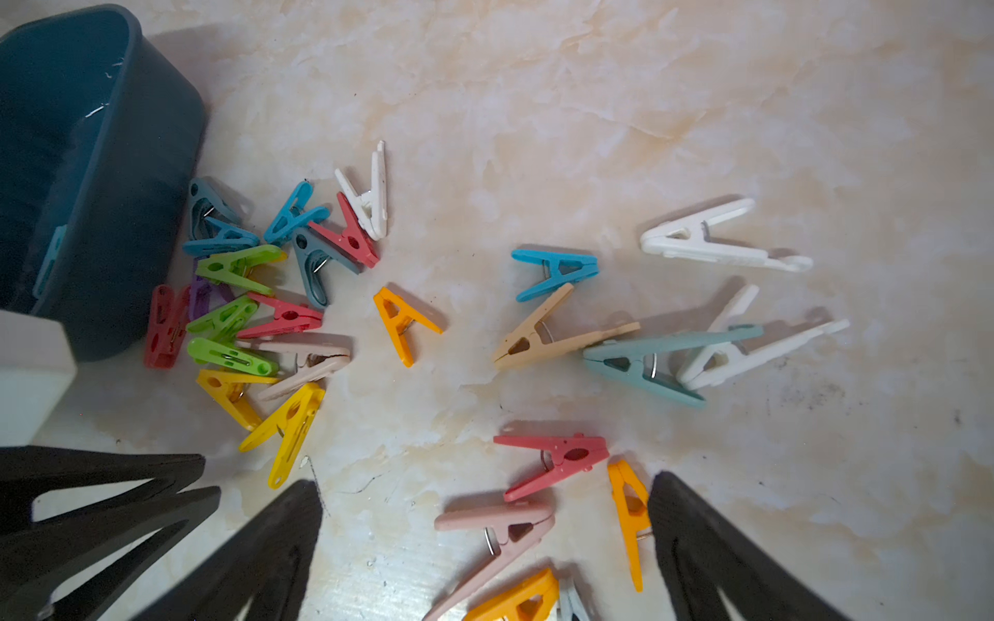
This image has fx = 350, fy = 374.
If I wanted my jaws lined up with the yellow clothespin near (291, 419), how far would I slide sideways, in cm? left: 11.9
Determine if the end effector, advanced 19 cm along its pointing direction, would still be short of the yellow clothespin near (291, 419). Yes or no? no
